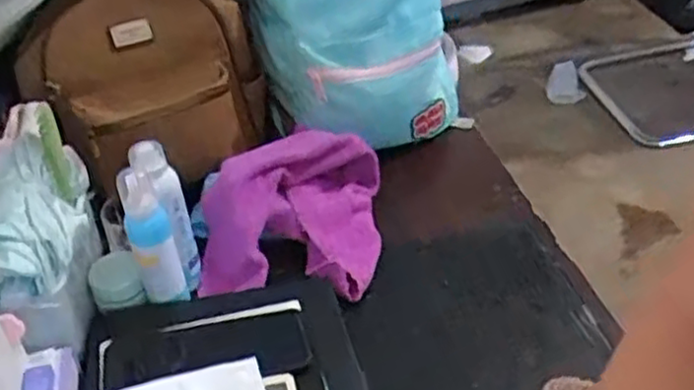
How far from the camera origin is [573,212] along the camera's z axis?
187.3 centimetres

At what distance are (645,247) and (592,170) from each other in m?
0.273

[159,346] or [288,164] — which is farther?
[288,164]

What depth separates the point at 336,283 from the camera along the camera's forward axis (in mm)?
806

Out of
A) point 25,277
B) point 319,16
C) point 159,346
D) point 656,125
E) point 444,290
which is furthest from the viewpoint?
point 656,125

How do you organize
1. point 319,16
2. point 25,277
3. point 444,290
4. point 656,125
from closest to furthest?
point 25,277, point 444,290, point 319,16, point 656,125

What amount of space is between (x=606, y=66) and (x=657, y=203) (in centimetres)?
57.3

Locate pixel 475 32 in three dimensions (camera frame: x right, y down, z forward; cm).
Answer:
(44.4, -55.9, 246.4)

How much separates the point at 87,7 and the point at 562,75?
66.65 inches

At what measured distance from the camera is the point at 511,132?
7.025 feet

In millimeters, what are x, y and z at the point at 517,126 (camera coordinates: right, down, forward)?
(511, -206, 2151)

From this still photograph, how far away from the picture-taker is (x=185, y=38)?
90.4 cm

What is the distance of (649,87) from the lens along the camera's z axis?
85.45 inches

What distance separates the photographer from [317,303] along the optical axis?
2.573 ft

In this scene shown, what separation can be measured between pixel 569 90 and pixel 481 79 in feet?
1.242

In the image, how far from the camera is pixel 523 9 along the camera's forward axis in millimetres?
2558

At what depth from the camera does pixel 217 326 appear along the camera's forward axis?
0.753 meters

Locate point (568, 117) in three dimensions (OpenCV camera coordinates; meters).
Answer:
(0.670, -0.234, 2.165)

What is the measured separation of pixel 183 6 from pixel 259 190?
25.1cm

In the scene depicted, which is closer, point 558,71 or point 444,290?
point 444,290

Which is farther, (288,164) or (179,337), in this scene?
(288,164)

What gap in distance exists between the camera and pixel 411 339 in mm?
753

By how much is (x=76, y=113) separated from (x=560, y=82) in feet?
5.483
